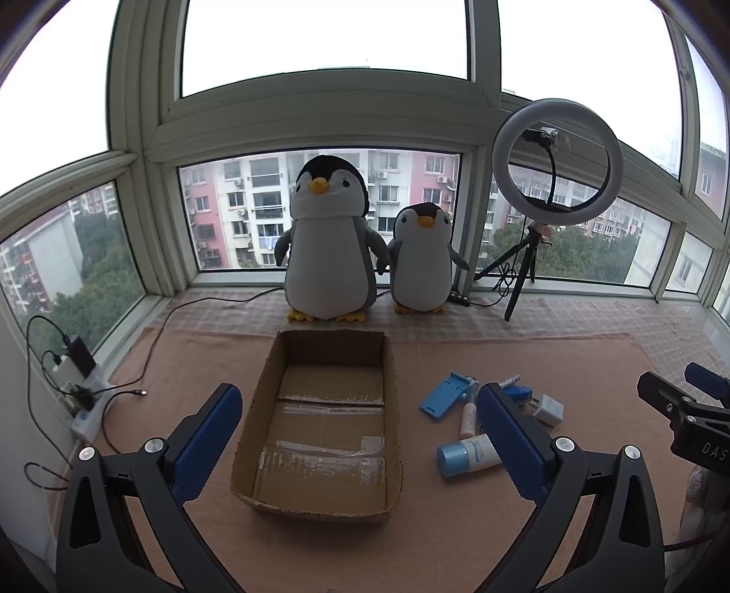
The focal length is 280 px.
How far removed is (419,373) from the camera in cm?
43.6

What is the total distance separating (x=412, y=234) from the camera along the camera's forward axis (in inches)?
18.02

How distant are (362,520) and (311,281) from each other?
37.2cm

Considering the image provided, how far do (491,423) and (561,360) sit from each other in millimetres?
503

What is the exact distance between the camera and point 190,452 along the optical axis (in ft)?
0.208

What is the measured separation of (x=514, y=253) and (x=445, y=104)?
32.2 centimetres

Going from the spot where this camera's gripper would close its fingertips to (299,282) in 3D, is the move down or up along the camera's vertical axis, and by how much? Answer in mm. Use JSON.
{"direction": "up", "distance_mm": 82}

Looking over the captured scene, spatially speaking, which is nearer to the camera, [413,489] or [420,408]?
[413,489]

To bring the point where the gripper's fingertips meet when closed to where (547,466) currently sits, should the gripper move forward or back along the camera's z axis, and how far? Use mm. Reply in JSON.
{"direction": "back", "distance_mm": 73}

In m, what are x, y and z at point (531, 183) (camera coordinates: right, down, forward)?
(0.405, -0.310, 0.553)

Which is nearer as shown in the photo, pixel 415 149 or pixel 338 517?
pixel 338 517

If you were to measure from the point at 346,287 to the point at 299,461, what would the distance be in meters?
0.292

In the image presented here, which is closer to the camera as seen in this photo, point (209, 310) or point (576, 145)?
point (576, 145)

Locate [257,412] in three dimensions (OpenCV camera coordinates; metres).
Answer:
(-0.128, 0.121, 0.298)

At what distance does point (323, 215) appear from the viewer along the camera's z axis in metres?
0.425

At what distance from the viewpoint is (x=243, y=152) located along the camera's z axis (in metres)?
0.451

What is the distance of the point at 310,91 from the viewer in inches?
14.61

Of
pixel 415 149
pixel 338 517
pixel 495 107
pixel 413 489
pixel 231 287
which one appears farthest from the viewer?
pixel 231 287

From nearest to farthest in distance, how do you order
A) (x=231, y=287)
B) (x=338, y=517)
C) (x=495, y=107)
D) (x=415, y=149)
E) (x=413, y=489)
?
1. (x=338, y=517)
2. (x=413, y=489)
3. (x=495, y=107)
4. (x=415, y=149)
5. (x=231, y=287)

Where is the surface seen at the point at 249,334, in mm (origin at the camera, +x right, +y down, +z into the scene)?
(-216, 46, 490)

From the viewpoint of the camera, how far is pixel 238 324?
1.692 ft

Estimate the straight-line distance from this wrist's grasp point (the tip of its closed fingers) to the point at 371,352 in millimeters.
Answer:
283

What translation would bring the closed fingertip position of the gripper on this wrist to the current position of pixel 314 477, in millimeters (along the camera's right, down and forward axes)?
(-58, 155, 144)

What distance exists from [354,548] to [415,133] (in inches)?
23.31

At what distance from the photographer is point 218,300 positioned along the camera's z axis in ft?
1.914

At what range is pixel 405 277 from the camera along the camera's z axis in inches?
19.56

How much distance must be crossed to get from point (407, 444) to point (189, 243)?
65.9cm
